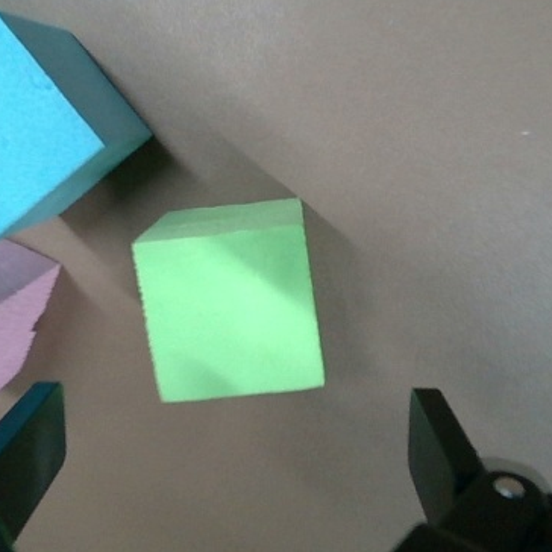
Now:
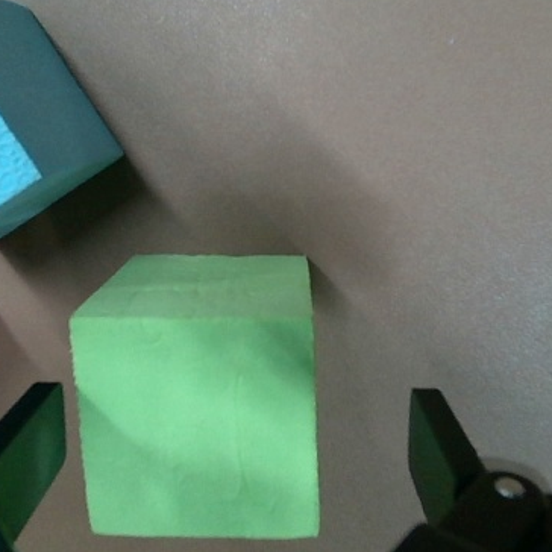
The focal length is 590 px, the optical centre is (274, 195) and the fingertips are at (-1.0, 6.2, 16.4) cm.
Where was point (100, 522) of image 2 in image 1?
[167, 392]
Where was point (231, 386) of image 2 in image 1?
[250, 280]
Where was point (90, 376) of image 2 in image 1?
[150, 285]
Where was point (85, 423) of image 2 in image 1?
[149, 319]
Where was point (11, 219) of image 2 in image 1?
[79, 186]
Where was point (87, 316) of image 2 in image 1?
[144, 241]
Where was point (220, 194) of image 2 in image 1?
[229, 158]
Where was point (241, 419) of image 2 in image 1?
[260, 303]
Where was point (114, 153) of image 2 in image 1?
[146, 134]
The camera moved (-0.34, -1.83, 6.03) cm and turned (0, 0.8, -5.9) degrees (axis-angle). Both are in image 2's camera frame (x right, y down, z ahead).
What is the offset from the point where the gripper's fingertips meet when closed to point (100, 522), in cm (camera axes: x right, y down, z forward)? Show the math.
Same point in image 1: (167, 392)
Lens distortion: small
Corrected for the turn = (167, 392) rotated by (0, -0.8, 5.9) degrees = (139, 380)
Disparity in y = 380 - 522 = -142 px
Pixels from centre = 380 - 195 = 185 px
Depth = (focal length * move down - pixels from centre * move ahead) / disparity = (590 * (-1.83) - 185 * 6.03) / (-142) = (-1079.7 - 1115.55) / (-142) = -2195.25 / (-142) = 15.5 cm
Right of the camera = (x - centre x) * depth / focal length = (100 - 274) * 15.5 / 590 = -4.6 cm
Down from the camera = (y - centre y) * depth / focal length = (522 - 195) * 15.5 / 590 = 8.6 cm
Offset = (right, down, depth) - fingertips = (-4.6, 8.6, 15.5) - (-1.0, 6.2, 16.4) = (-3.6, 2.4, -0.9) cm
Between the fingers? no
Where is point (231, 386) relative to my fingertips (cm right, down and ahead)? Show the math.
Same point in image 1: (250, 280)
Lens distortion: small
Corrected for the turn = (250, 280) rotated by (0, -0.8, 5.9) degrees = (233, 277)
Disparity in y = 277 - 386 = -109 px
Pixels from centre = 277 - 195 = 82 px
Depth = (focal length * move down - pixels from centre * move ahead) / disparity = (590 * (-1.83) - 82 * 6.03) / (-109) = (-1079.7 - 494.46) / (-109) = -1574.16 / (-109) = 14.4 cm
Right of the camera = (x - centre x) * depth / focal length = (231 - 274) * 14.4 / 590 = -1.0 cm
Down from the camera = (y - centre y) * depth / focal length = (386 - 195) * 14.4 / 590 = 4.7 cm
Offset = (right, down, depth) - fingertips = (-1.0, 4.7, 14.4) - (-1.0, 6.2, 16.4) = (0.0, -1.5, -2.0) cm
Between the fingers? maybe
